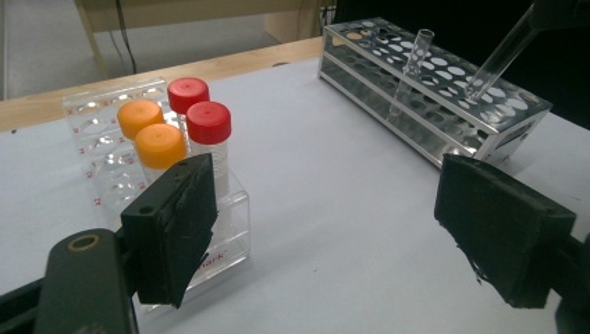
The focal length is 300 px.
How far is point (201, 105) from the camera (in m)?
0.145
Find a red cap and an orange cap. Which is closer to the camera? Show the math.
Red cap: at (187, 88), depth ~ 15.5 cm
Orange cap: at (160, 148), depth ~ 13.2 cm
Compare the depths: 13.2 < 15.5
Answer: orange cap
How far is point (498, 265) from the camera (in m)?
0.073
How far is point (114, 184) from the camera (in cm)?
17.9
